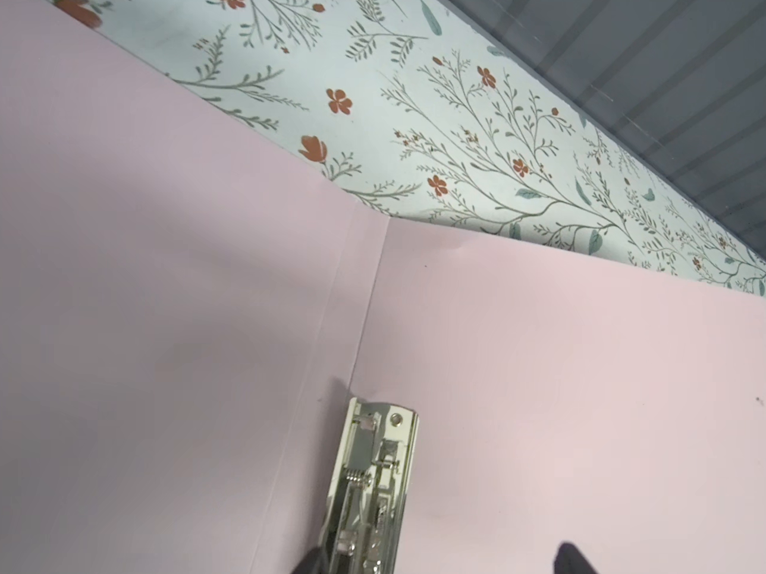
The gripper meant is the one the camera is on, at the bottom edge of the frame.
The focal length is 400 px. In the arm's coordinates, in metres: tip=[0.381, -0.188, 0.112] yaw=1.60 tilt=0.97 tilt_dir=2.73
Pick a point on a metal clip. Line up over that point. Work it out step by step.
Metal clip: at (372, 525)
Going straight down, the gripper lands at: (318, 544)
Error right in the image ~ 0.019 m
Error up in the image ~ 0.007 m
Image right, in the arm's axes = (cos(yaw), sin(yaw)) = (cos(1.60), sin(1.60)) = (-0.029, 1.000)
Image up, in the arm's axes = (-sin(yaw), cos(yaw)) = (-1.000, -0.029)
Move = error right * image right + error up * image up = 0.019 * (-0.029, 1.000) + 0.007 * (-1.000, -0.029) = (-0.008, 0.019) m
New position = tip + move = (0.381, -0.188) + (-0.008, 0.019) = (0.373, -0.169) m
Distance to move = sqrt((-0.008)**2 + 0.019**2) = 0.021 m
Already lined up (within 0.02 m)? 0.021 >= 0.02, so no
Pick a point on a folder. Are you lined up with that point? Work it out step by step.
Folder: at (580, 384)
Going straight down, the gripper lands at: (318, 544)
Error right in the image ~ 0.111 m
Error up in the image ~ 0.068 m
Image right, in the arm's axes = (cos(yaw), sin(yaw)) = (cos(1.60), sin(1.60)) = (-0.029, 1.000)
Image up, in the arm's axes = (-sin(yaw), cos(yaw)) = (-1.000, -0.029)
Move = error right * image right + error up * image up = 0.111 * (-0.029, 1.000) + 0.068 * (-1.000, -0.029) = (-0.071, 0.109) m
New position = tip + move = (0.381, -0.188) + (-0.071, 0.109) = (0.310, -0.079) m
Distance to move = sqrt((-0.071)**2 + 0.109**2) = 0.130 m
Lined up (within 0.02 m)? 0.130 >= 0.02, so no
